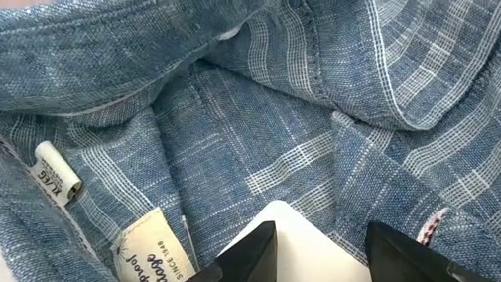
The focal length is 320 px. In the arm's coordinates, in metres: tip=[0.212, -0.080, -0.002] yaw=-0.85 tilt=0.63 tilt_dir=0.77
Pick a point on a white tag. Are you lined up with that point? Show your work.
White tag: pixel (305, 273)
Spot straight below the gripper: (322, 238)
Error right in the image: about -0.006 m
Error up in the image: about -0.011 m
Image right, in the arm's axes = (cos(yaw), sin(yaw)) = (cos(-0.85), sin(-0.85)) = (0.660, -0.751)
Image up, in the arm's axes = (-sin(yaw), cos(yaw)) = (0.751, 0.660)
Move = error right * image right + error up * image up = -0.006 * (0.660, -0.751) + (-0.011) * (0.751, 0.660) = (-0.012, -0.003) m
Target = tip + move = (0.212, -0.080) + (-0.012, -0.003) = (0.200, -0.083) m
Distance to move = sqrt((-0.012)^2 + (-0.003)^2) = 0.012 m
Lined up (within 0.02 m)? 0.012 < 0.02, so yes
